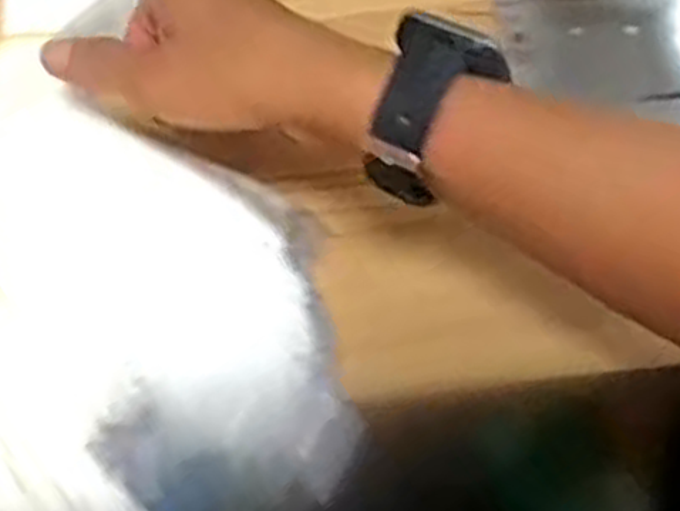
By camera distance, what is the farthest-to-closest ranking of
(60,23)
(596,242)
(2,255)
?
1. (60,23)
2. (2,255)
3. (596,242)

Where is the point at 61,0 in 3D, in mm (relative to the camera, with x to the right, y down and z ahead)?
(-132, -121, 506)

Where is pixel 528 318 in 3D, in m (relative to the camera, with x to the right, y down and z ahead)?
(0.082, 0.027, 0.458)

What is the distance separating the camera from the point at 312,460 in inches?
15.98

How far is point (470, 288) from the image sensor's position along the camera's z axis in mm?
465

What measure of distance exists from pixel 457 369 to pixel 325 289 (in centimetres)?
6.9

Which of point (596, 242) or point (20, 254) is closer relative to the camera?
point (596, 242)

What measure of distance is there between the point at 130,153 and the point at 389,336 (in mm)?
138

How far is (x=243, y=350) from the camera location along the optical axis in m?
0.404

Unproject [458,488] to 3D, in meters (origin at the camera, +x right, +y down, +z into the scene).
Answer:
(0.062, 0.121, 0.550)

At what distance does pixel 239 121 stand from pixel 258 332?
0.081m

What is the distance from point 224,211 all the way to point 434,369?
0.117 m

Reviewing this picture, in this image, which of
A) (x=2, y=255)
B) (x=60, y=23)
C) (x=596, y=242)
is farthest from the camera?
(x=60, y=23)

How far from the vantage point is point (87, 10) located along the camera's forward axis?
1.670 ft

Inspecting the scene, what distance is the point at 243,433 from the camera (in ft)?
1.343

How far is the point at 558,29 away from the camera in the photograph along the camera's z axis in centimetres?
53.2

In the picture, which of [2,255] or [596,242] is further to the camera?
[2,255]

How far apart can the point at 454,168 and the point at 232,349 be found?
11.4 cm

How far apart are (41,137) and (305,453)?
0.592 feet

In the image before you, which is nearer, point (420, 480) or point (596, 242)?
point (596, 242)

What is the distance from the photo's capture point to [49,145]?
0.461m

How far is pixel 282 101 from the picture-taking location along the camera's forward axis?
0.375 metres

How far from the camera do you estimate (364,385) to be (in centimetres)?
47.4
